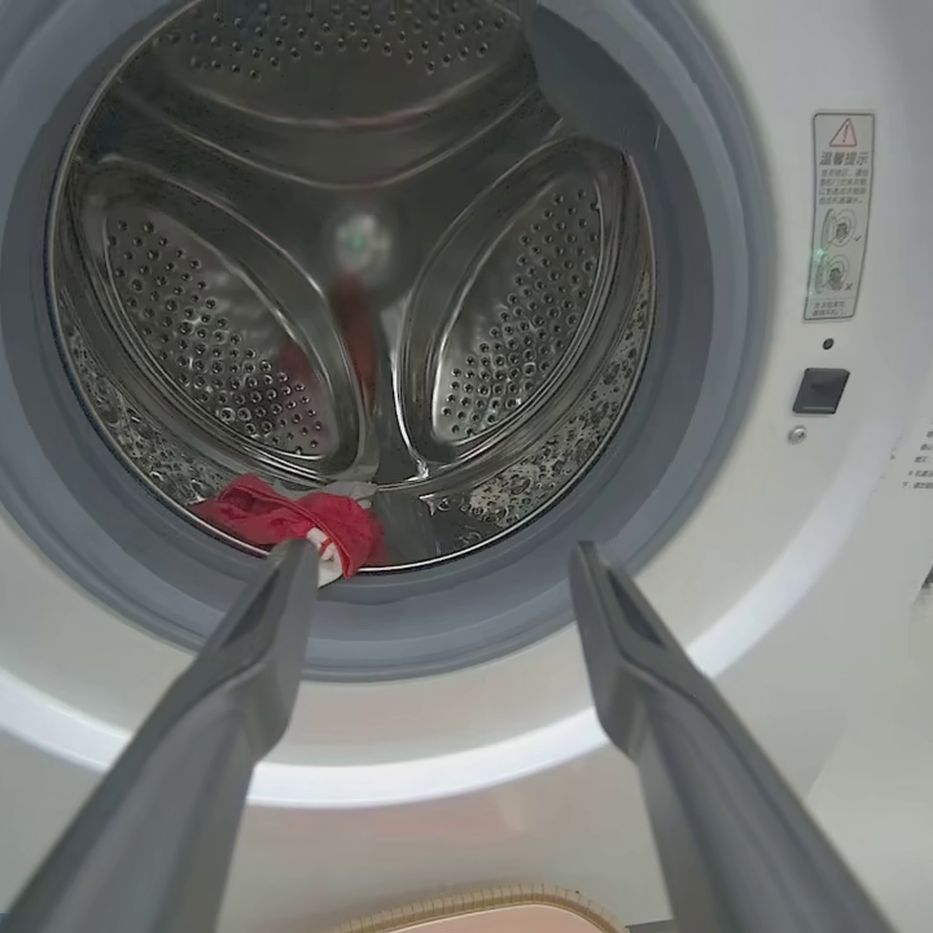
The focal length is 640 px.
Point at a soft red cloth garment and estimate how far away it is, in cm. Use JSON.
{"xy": [254, 513], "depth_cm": 36.0}
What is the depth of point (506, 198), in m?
0.499
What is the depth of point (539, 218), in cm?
50.3
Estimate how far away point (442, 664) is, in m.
0.311
